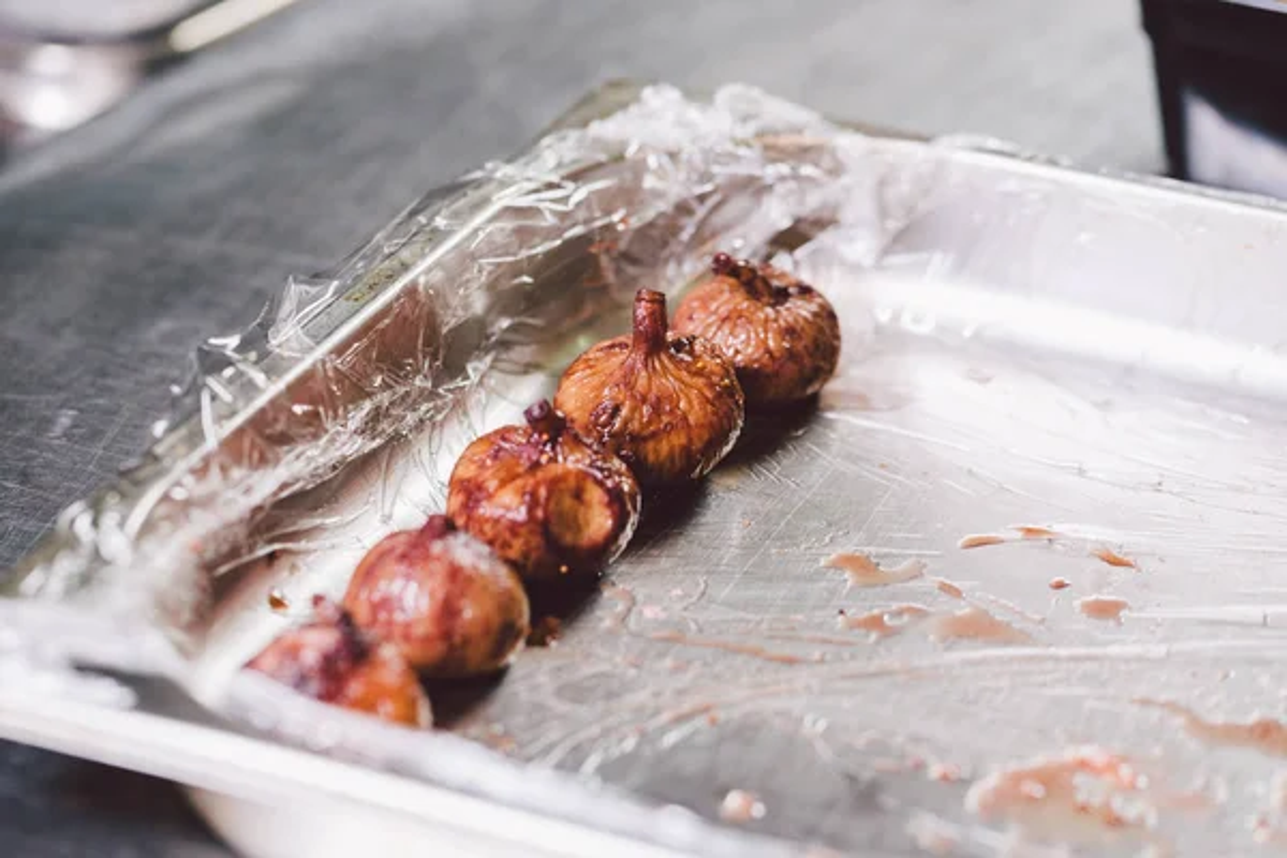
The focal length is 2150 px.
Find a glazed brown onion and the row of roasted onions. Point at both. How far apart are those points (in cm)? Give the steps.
Glazed brown onion: at (655, 397), depth ≈ 56.0 cm
Row of roasted onions: at (560, 490), depth ≈ 52.2 cm
Offset in the image plane ≈ 3.3 cm
Depth offset = 56.0 − 52.2 = 3.8 cm
Total distance = √(offset in the image plane² + depth offset²) = √(3.3² + 3.8²) = 5.0 cm
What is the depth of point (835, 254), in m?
0.67
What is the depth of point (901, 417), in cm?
61.2
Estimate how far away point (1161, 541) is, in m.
0.56
